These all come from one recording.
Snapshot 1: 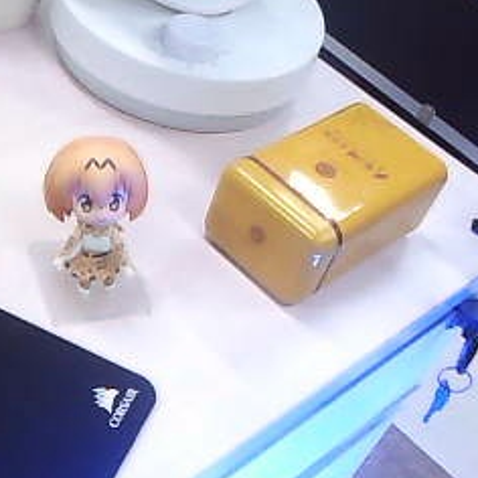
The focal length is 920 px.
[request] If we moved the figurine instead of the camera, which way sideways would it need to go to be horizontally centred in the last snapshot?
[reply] right
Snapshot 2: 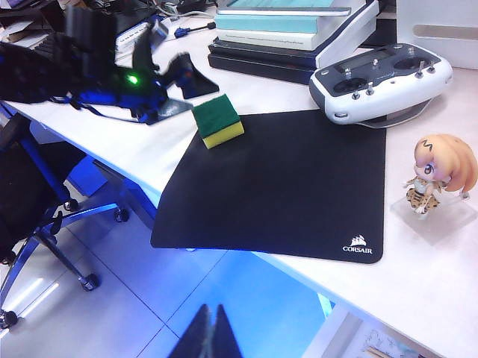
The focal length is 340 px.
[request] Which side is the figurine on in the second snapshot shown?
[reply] right
